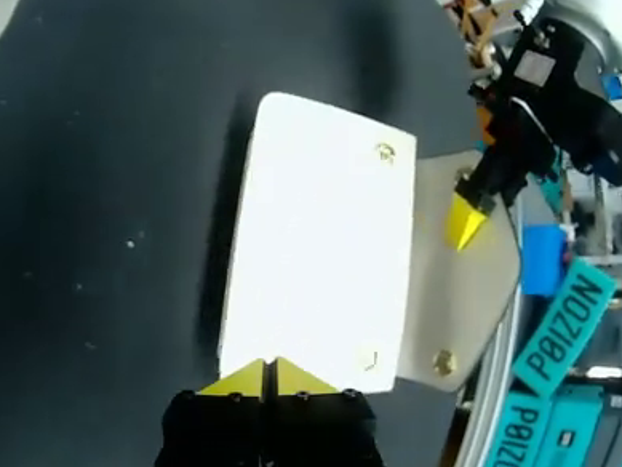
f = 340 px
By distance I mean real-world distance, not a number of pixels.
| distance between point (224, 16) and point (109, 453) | 37.4 cm. |
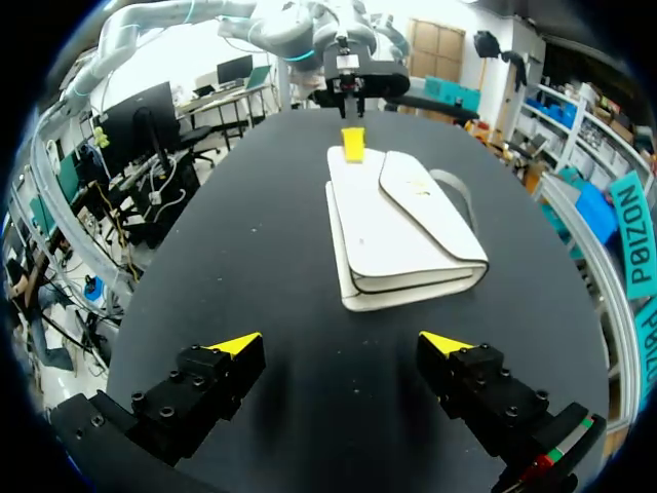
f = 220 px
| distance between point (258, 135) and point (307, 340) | 51.2 cm. |
